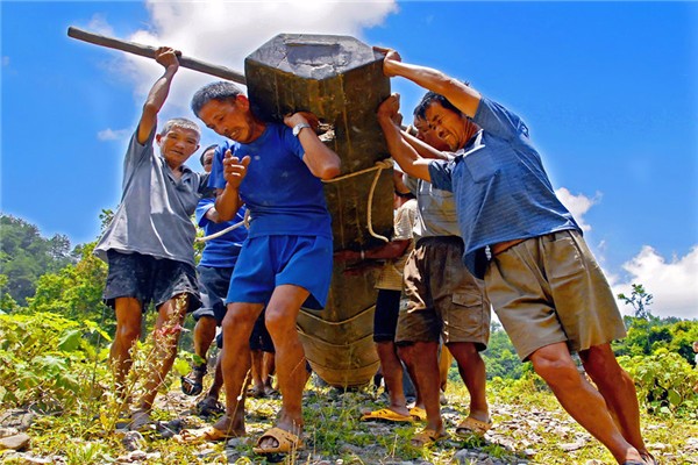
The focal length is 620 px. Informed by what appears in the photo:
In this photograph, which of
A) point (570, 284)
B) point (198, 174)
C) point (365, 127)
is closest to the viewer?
point (570, 284)

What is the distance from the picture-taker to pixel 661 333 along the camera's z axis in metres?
19.9

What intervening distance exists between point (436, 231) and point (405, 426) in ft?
4.98

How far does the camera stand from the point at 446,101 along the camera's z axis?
3.60m

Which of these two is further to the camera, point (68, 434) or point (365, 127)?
point (365, 127)

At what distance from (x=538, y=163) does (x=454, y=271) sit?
3.73 ft

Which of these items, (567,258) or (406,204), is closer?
(567,258)

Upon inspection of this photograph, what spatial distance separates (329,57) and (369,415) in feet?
8.89

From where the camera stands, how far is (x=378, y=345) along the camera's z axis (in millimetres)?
5113

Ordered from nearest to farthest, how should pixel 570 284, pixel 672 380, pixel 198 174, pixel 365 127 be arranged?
pixel 570 284, pixel 365 127, pixel 198 174, pixel 672 380

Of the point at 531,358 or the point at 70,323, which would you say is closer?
the point at 531,358

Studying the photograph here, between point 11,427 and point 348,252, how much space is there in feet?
8.30

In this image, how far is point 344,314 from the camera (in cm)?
522

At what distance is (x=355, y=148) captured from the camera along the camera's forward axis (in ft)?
13.5

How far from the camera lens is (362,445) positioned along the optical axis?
3.78m

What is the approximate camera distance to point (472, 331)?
405 centimetres

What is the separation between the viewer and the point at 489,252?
321 centimetres

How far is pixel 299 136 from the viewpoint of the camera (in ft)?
11.4

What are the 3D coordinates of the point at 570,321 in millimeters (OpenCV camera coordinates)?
(1075, 432, 3012)

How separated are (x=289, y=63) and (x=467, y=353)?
219cm

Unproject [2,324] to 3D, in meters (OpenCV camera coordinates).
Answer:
(-2.34, 0.62, 4.20)

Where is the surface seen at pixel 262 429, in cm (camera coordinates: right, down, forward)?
(-58, 132, 414)

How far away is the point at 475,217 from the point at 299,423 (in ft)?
4.72
